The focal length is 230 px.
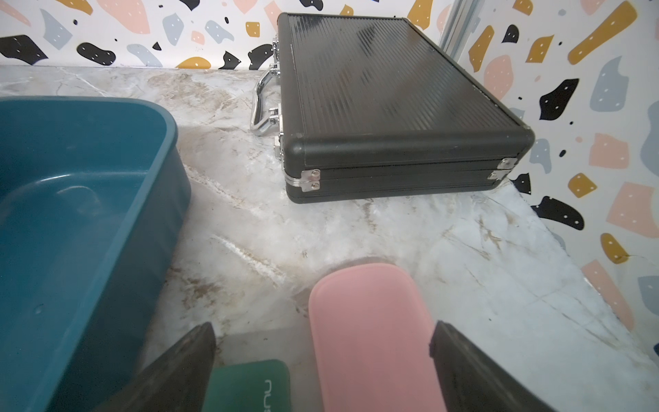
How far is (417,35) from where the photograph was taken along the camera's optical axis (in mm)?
316

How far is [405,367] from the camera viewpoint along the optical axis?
0.142 m

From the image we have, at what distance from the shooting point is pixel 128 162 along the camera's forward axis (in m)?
0.202

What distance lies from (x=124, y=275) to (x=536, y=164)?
401mm

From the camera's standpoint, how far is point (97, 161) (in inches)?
7.81

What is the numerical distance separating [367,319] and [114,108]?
0.765 feet

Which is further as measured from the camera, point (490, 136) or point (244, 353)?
point (490, 136)

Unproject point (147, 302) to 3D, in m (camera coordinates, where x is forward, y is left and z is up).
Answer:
(0.132, 0.101, -0.052)

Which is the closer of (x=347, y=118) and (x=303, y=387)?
(x=303, y=387)

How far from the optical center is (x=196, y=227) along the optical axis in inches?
7.40

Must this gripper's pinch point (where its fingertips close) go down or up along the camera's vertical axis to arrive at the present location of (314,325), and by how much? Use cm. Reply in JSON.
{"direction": "down", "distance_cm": 2.3}

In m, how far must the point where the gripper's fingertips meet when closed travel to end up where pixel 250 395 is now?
0.051

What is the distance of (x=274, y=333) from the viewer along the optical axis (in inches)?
5.80

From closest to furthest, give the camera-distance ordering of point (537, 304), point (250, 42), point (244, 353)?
point (244, 353)
point (537, 304)
point (250, 42)

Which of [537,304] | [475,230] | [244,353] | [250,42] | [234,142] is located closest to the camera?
[244,353]

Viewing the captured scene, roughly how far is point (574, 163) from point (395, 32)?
0.838ft

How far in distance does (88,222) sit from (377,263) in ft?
0.746

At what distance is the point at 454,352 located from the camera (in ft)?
0.272

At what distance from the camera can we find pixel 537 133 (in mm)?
279

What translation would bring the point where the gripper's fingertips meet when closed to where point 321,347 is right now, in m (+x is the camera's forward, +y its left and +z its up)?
(0.050, 0.002, -0.033)

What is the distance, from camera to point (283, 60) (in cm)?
23.9

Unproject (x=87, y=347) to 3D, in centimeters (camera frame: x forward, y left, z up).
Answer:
(8.6, 8.8, -5.0)

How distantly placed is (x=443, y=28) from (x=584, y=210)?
322 mm

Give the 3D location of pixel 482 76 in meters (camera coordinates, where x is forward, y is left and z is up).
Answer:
(0.350, -0.240, 0.182)

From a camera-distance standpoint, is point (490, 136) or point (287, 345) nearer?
point (287, 345)

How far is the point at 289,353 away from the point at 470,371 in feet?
0.337

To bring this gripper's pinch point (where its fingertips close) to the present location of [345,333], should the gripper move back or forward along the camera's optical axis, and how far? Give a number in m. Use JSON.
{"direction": "forward", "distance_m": 0.056}
